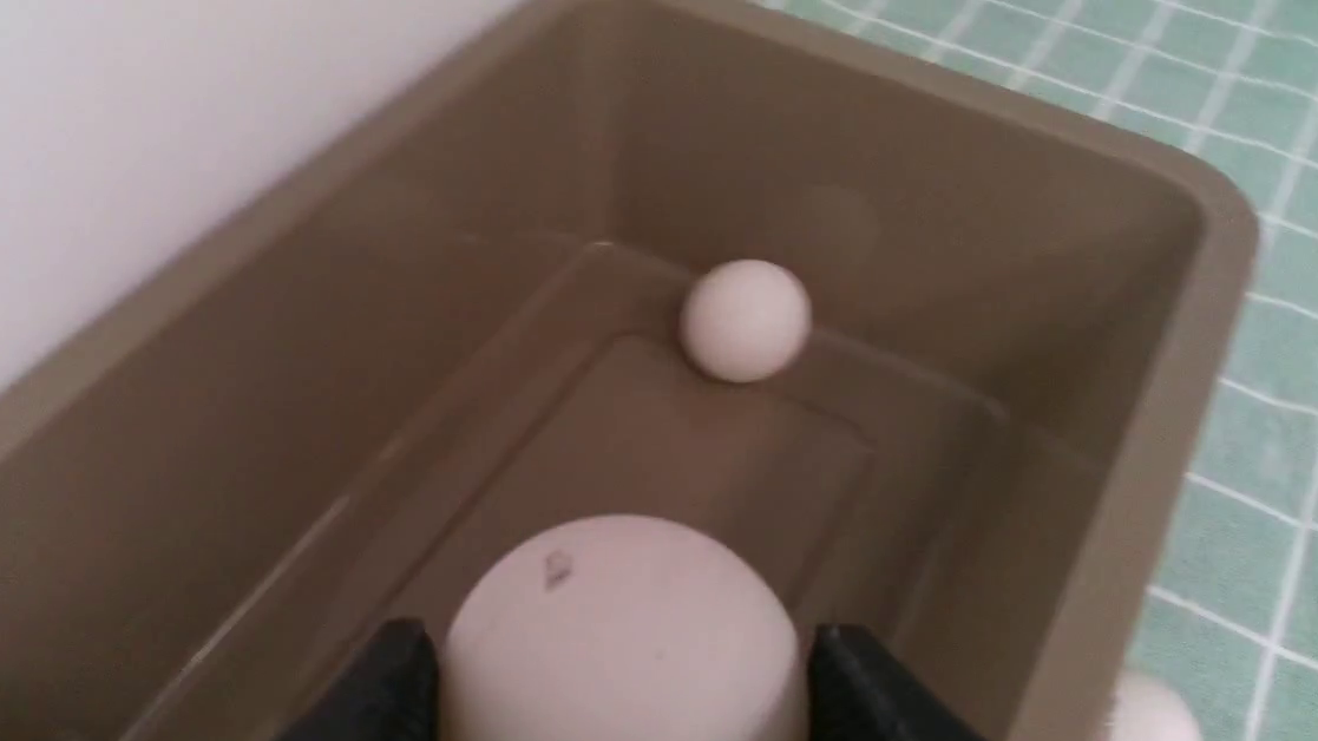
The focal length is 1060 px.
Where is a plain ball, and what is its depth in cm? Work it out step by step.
Position in the image: (743, 322)
Opposite edges: (681, 321), (810, 321)
Span in the image = 810 - 681 = 129 px
Real span ≈ 4.2 cm
Distance from the camera = focal length * real span / span in the image = 1060 * 4.2 / 129 = 34.5 cm
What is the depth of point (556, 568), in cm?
10.9
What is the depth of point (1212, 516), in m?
0.33
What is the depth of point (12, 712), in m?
0.24
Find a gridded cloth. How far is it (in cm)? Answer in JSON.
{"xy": [1215, 74], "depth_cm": 47.9}
